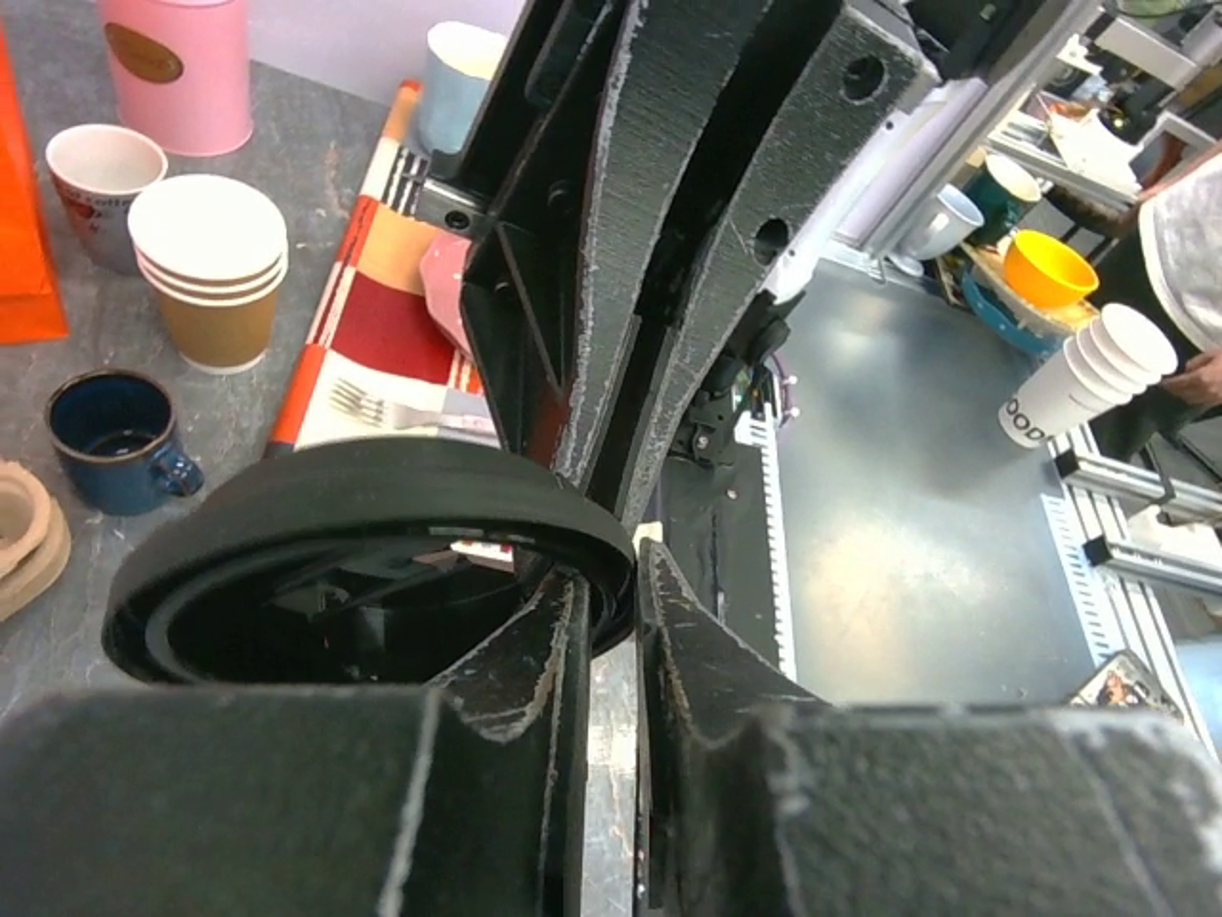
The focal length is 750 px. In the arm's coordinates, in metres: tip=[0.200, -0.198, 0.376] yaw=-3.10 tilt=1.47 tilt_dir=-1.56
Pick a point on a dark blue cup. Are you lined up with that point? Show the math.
Dark blue cup: at (111, 421)
Where the gripper would land if lowered straight down: (423, 824)
Error right in the picture ≈ -0.224 m
Error up in the picture ≈ 0.206 m
Picture right, in the arm's axes = (cos(yaw), sin(yaw)) = (cos(-3.10), sin(-3.10)) = (-0.999, -0.042)
Picture up, in the arm's axes = (-sin(yaw), cos(yaw)) = (0.042, -0.999)
Move = error right * picture right + error up * picture up = -0.224 * (-0.999, -0.042) + 0.206 * (0.042, -0.999) = (0.232, -0.196) m
Target = tip + move = (0.200, -0.198) + (0.232, -0.196) = (0.432, -0.394) m
Length of the move = sqrt(0.232^2 + (-0.196)^2) = 0.304 m
Lined up (within 0.02 m)? 0.304 >= 0.02, so no
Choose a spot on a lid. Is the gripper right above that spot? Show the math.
Lid: at (210, 228)
Where the gripper would land if lowered straight down: (423, 824)
Error right in the picture ≈ -0.190 m
Error up in the picture ≈ 0.317 m
Picture right, in the arm's axes = (cos(yaw), sin(yaw)) = (cos(-3.10), sin(-3.10)) = (-0.999, -0.042)
Picture up, in the arm's axes = (-sin(yaw), cos(yaw)) = (0.042, -0.999)
Move = error right * picture right + error up * picture up = -0.190 * (-0.999, -0.042) + 0.317 * (0.042, -0.999) = (0.203, -0.309) m
Target = tip + move = (0.200, -0.198) + (0.203, -0.309) = (0.403, -0.507) m
Length of the move = sqrt(0.203^2 + (-0.309)^2) = 0.370 m
Lined up (within 0.02 m)? 0.370 >= 0.02, so no
